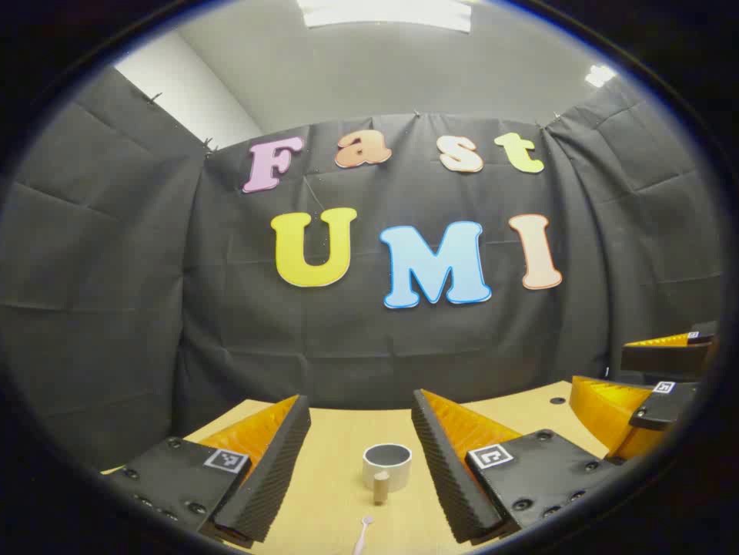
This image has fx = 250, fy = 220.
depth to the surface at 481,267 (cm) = 76
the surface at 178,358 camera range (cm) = 75
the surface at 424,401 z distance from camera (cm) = 12
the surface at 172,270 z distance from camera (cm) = 78
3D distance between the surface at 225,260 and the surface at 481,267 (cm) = 92
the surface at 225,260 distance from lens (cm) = 82
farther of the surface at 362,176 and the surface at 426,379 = surface at 362,176
